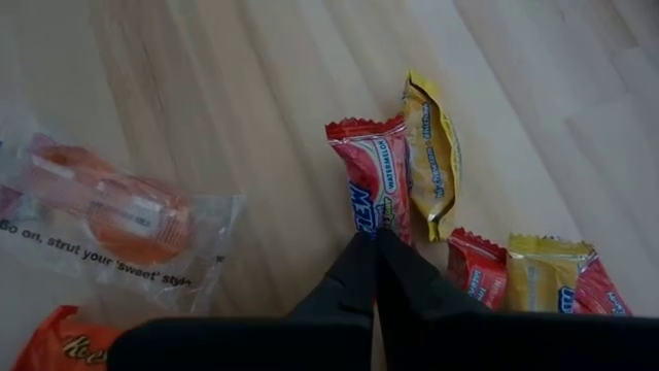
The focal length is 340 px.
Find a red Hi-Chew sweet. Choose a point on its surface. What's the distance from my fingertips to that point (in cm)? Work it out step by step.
Where the fingertips would meet: pixel (364, 244), depth ~ 10.9 cm
Red Hi-Chew sweet: pixel (477, 257), depth ~ 10.3 cm
Ahead = object depth - fingertip depth = 10.3 - 10.9 = -0.6 cm
Right of the fingertips ~ 3.5 cm
Down from the fingertips ~ 0.3 cm
Total distance = sqrt(ahead**2 + right**2 + down**2) = sqrt((-0.6)**2 + 3.5**2 + 0.3**2) = 3.6 cm
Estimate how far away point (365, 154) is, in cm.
9.9
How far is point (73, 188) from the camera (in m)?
0.096
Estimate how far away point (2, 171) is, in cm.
9.3
